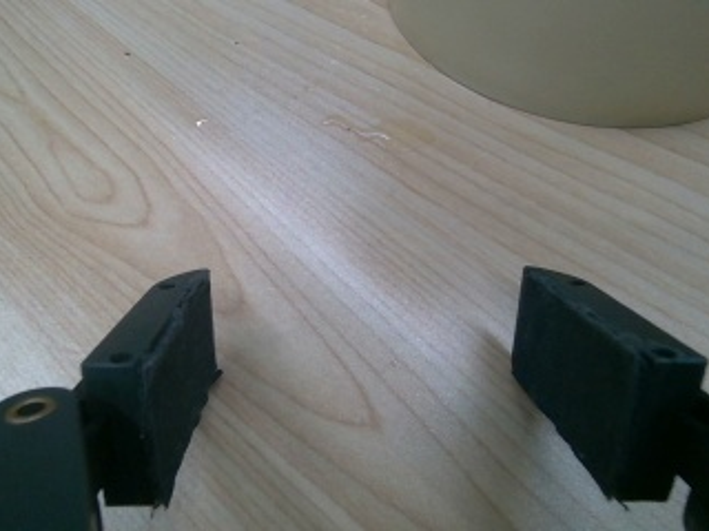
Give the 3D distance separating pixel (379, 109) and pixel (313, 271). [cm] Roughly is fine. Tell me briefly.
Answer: 6cm
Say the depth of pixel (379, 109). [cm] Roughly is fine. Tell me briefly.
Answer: Close to 15cm.
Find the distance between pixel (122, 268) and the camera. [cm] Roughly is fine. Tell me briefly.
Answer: Pixel (122, 268) sits about 12cm away.
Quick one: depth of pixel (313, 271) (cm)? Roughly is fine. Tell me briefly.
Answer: 12cm.
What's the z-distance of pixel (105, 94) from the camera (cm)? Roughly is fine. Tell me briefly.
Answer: Maybe 15cm.
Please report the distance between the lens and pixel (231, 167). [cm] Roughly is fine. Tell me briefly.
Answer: Its depth is about 13cm.
